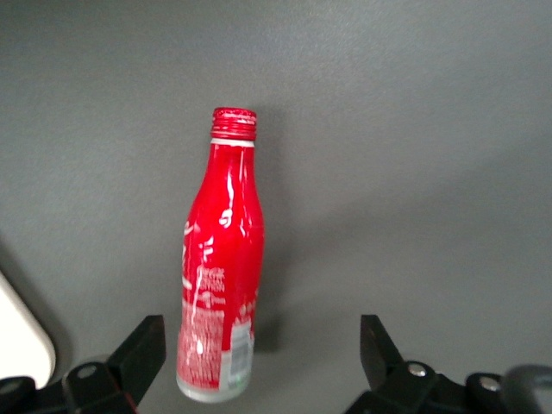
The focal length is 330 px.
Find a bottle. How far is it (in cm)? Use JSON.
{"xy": [220, 267], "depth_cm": 19.6}
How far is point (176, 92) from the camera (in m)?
0.228
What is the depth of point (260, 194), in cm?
24.0
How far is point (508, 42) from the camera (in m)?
0.226
